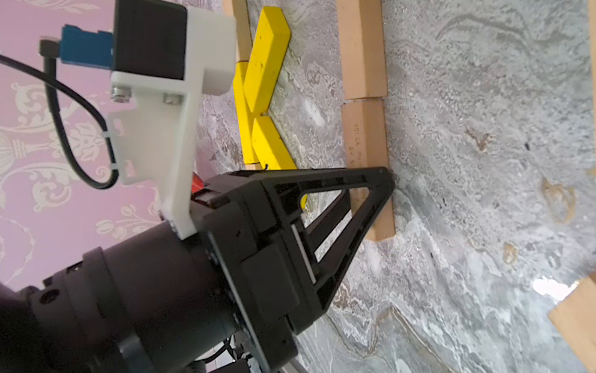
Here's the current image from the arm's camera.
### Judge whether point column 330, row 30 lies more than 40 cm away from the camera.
no

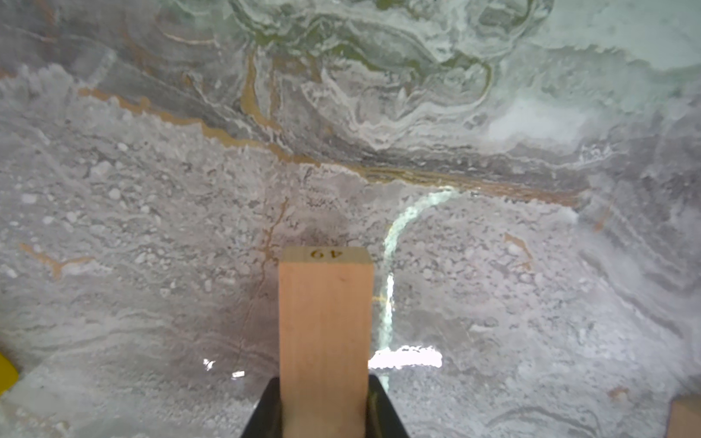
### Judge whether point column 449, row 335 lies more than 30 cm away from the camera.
no

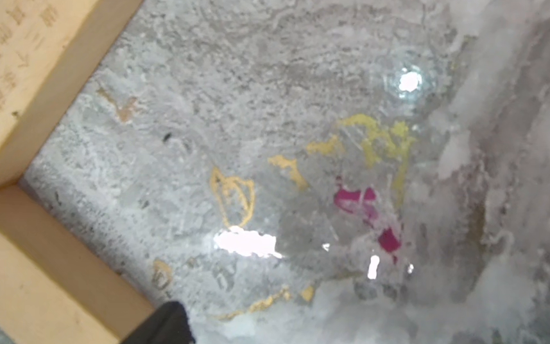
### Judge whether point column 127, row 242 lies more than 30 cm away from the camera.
no

